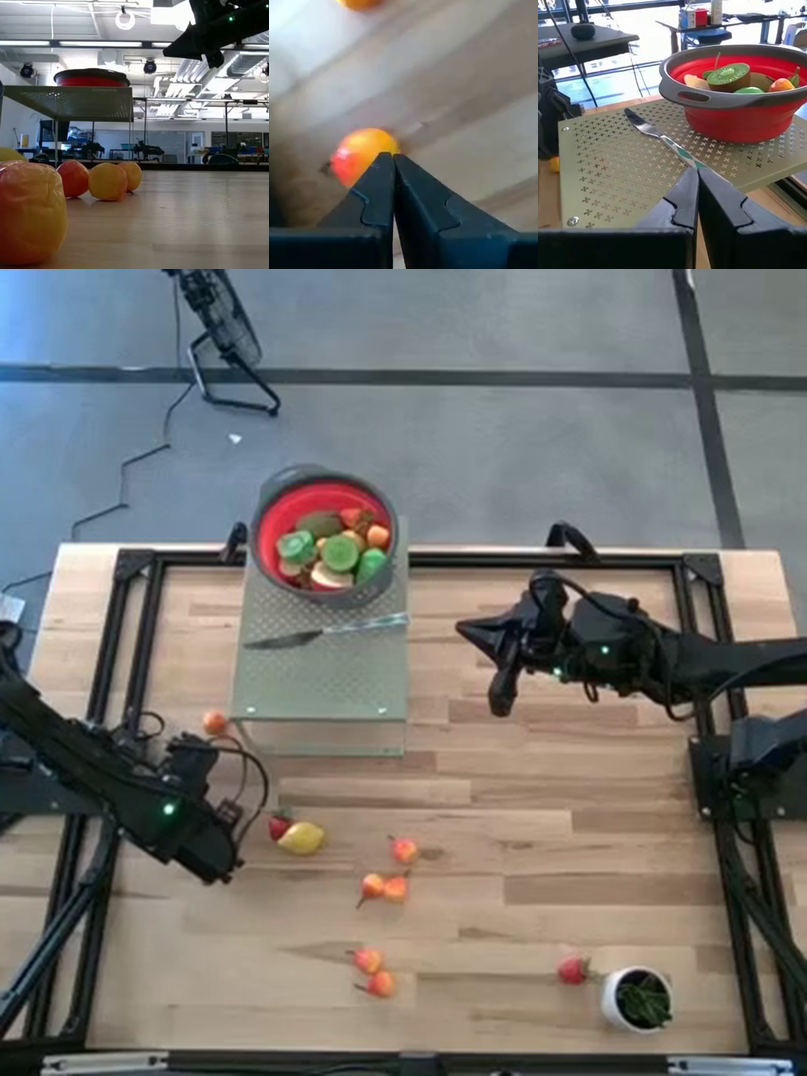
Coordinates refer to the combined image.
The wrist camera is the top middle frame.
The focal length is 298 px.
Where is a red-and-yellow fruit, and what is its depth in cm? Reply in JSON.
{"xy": [360, 150], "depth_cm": 14.0}
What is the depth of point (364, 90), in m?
0.16
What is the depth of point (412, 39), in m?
0.15
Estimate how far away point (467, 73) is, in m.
0.14
